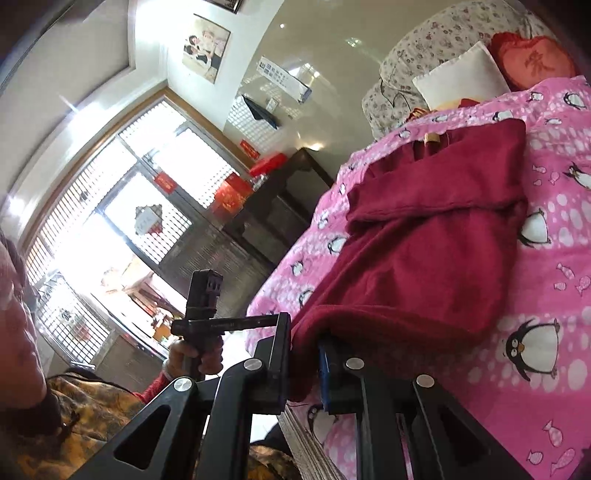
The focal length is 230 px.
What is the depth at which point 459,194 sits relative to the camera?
0.710ft

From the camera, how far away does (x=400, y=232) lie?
313mm

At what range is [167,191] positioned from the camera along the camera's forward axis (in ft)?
7.044

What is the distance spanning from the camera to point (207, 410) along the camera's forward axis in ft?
0.204

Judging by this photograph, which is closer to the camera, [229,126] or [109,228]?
[109,228]

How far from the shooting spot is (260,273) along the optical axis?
8.548 feet

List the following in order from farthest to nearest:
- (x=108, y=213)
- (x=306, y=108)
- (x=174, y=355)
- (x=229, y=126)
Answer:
(x=229, y=126) → (x=108, y=213) → (x=306, y=108) → (x=174, y=355)

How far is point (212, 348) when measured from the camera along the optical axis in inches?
13.13

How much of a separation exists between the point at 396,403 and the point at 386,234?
29.7cm

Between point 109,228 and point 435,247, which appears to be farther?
point 109,228

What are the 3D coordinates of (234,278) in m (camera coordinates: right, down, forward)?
(-0.706, 0.184, 2.512)

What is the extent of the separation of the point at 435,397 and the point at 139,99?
3.443 m

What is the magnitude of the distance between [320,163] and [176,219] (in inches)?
63.23

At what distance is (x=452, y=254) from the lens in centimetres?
20.3

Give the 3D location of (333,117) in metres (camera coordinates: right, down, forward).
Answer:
(0.266, -1.070, 1.422)

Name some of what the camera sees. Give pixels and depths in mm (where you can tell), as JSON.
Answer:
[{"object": "white pillow", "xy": [462, 74]}, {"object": "dark wooden cabinet", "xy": [258, 221], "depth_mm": 1727}, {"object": "red heart cushion", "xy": [532, 58]}, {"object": "blanket", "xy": [536, 351]}, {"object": "garment", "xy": [424, 258], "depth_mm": 238}]

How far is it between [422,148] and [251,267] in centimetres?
236.9

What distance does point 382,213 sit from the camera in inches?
13.83
